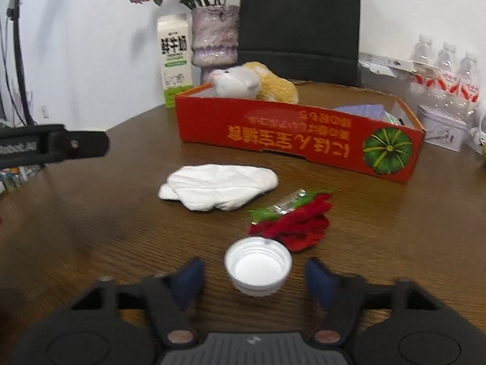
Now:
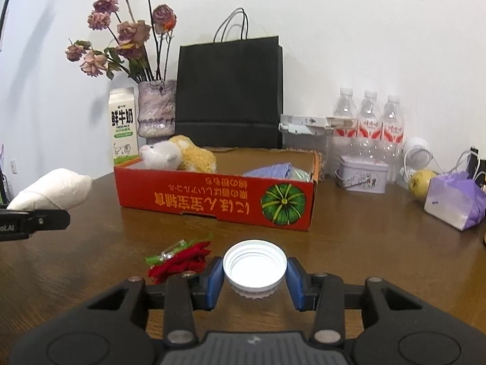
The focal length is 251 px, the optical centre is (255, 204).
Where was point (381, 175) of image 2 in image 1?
[459, 133]
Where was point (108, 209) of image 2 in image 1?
[165, 145]
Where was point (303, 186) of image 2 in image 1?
[412, 134]
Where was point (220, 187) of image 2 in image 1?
[317, 124]
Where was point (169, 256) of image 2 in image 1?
[286, 210]
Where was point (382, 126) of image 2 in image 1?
[460, 82]
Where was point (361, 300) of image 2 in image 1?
on the gripper
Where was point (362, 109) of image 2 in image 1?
[439, 60]
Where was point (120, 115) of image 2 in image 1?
[171, 42]
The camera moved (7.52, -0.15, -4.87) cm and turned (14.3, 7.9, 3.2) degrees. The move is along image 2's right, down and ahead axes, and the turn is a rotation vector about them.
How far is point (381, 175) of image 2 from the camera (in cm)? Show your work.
In image 1: (459, 133)
Lens distortion: too large to triangulate
Depth ≈ 48.6 cm
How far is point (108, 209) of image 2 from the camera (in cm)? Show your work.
In image 1: (165, 145)
Lens distortion: too large to triangulate
Depth ≈ 39.1 cm
